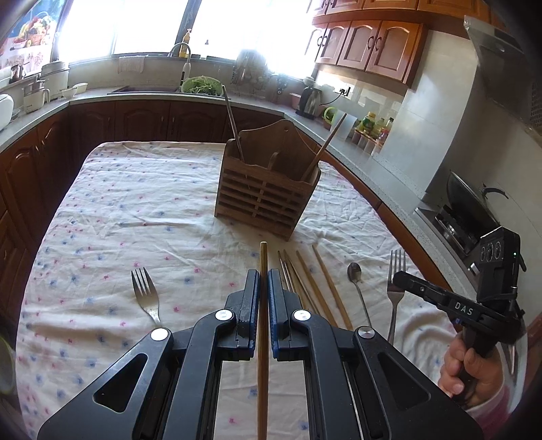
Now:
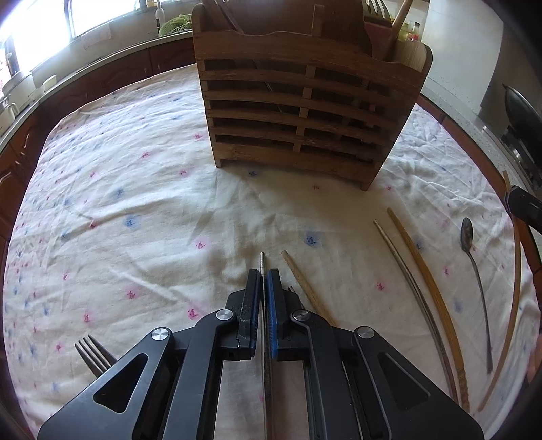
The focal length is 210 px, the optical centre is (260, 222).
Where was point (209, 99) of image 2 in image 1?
[221, 184]
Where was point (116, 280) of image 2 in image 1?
[159, 251]
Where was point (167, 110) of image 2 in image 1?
[189, 174]
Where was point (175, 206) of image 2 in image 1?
[193, 228]
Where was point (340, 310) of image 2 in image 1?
hidden
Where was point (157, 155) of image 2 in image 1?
[183, 201]
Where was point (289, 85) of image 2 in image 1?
[255, 188]
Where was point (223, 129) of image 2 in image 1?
[224, 199]
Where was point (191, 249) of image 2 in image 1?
[199, 247]
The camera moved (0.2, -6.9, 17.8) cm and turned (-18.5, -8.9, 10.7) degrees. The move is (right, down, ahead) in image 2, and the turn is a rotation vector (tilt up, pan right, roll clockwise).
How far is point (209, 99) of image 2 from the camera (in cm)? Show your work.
Same point in image 1: (221, 184)
Lens distortion: too large to triangulate
Estimated depth ≈ 12.4 cm
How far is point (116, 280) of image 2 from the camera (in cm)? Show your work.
Same point in image 1: (159, 251)
Lens distortion: too large to triangulate
Estimated depth ≈ 11.8 cm
